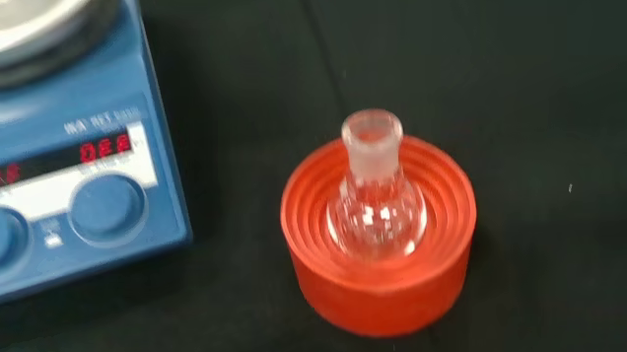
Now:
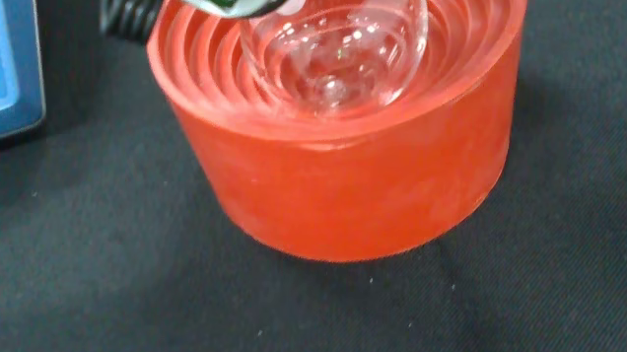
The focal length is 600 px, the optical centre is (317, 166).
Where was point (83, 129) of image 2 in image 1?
[211, 242]
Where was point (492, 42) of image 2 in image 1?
[459, 236]
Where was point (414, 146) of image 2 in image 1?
[422, 291]
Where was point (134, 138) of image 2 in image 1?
[245, 250]
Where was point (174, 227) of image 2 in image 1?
[280, 312]
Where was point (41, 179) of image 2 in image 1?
[192, 276]
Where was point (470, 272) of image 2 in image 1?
[445, 345]
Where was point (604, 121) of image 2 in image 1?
[518, 258]
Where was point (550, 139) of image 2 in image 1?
[489, 267]
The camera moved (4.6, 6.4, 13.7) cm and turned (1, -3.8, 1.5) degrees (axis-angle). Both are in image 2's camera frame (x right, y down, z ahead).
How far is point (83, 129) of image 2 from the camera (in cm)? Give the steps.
In image 1: (211, 242)
Lens distortion: small
Without the rotation = (211, 242) rotated by (-1, 3.8, -1.5) degrees = (254, 254)
Disparity in x = 254 - 83 = 171 px
Pixels from centre = 254 - 317 = -63 px
Depth = (focal length * move right - pixels from centre * move ahead) / disparity = (600 * 4.6 - (-63) * 13.7) / 171 = (2760 - (-863.1)) / 171 = 3623.1 / 171 = 21.2 cm
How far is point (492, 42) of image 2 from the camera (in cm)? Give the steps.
In image 1: (459, 236)
Lens distortion: small
Without the rotation = (459, 236) rotated by (-1, 3.8, -1.5) degrees = (504, 244)
Disparity in y = 244 - 42 = 202 px
Pixels from centre = 244 - 166 = 78 px
Depth = (focal length * move down - pixels from centre * move ahead) / disparity = (600 * 6.4 - 78 * 13.7) / 202 = (3840 - 1068.6) / 202 = 2771.4 / 202 = 13.7 cm
